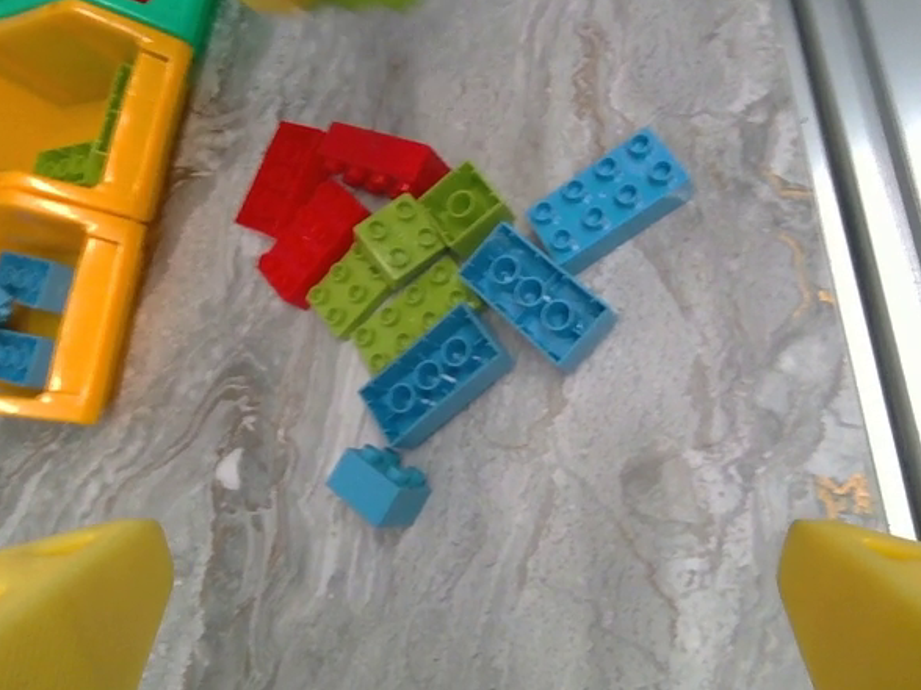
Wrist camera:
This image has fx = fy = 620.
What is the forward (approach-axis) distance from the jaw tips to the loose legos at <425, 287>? Approx. 20.2 centimetres
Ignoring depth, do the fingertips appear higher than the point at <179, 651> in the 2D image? Yes
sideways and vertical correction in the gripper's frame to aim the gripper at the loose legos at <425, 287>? 2.2 centimetres to the left, 3.8 centimetres down
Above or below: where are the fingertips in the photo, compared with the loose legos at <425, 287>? Below
